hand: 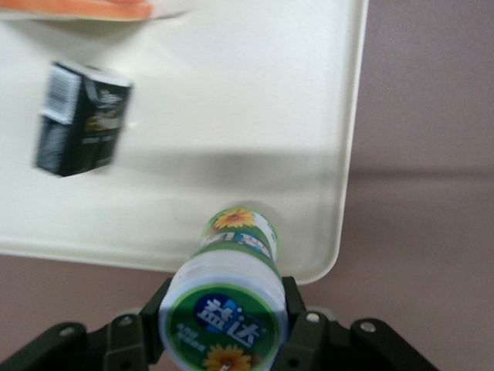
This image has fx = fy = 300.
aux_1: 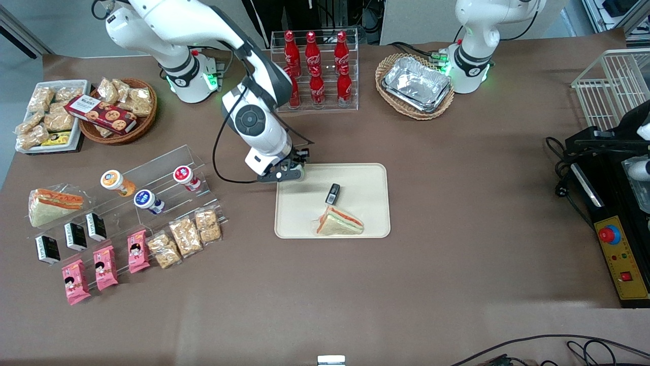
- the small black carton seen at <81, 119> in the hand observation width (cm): 5.9
